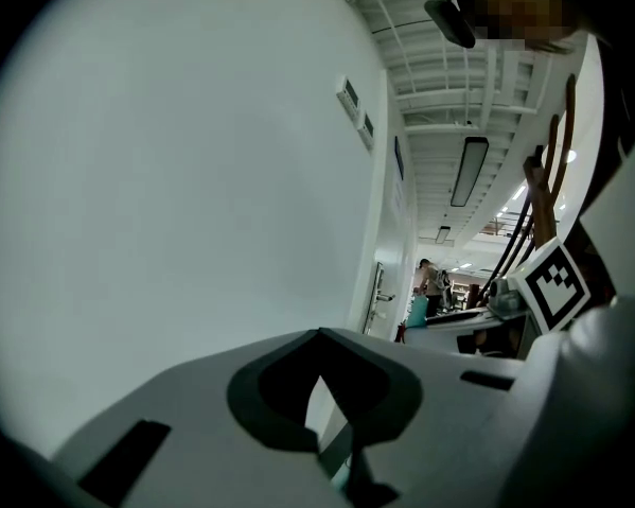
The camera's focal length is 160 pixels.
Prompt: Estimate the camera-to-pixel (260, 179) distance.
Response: 16.4 cm.

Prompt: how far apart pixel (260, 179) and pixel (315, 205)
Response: 10.6 cm.

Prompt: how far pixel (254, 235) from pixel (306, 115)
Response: 20.6 cm.

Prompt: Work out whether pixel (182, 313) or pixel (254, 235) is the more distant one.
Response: Pixel (254, 235).

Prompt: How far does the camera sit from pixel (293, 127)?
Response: 18.6 cm.

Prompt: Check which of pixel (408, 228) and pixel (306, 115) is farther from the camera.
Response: Pixel (408, 228).

